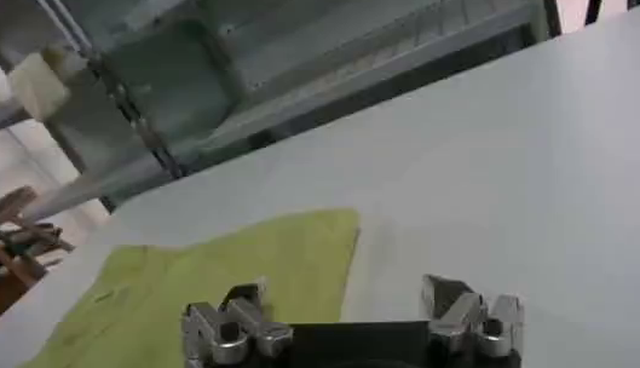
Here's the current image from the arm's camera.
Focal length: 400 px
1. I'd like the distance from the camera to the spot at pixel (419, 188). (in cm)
31.1 centimetres
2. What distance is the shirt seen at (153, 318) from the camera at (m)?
0.331 metres
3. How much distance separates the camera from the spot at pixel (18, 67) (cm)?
123.6 centimetres
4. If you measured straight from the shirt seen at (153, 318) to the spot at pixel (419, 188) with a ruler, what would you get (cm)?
24.2 centimetres
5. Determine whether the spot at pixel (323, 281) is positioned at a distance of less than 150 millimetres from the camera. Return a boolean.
false
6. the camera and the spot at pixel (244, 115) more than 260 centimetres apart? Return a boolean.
false
